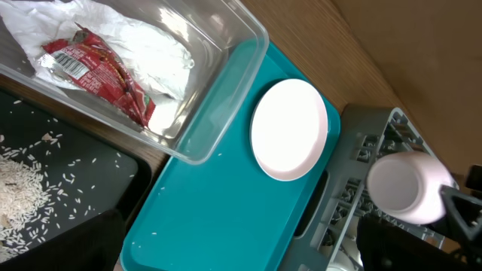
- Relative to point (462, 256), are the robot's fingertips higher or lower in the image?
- higher
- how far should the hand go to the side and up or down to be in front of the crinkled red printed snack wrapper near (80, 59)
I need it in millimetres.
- left: 160 mm and up: 35 mm
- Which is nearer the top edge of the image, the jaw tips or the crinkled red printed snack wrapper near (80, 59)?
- the crinkled red printed snack wrapper near (80, 59)
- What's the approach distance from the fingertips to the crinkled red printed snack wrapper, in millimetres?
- 179 mm
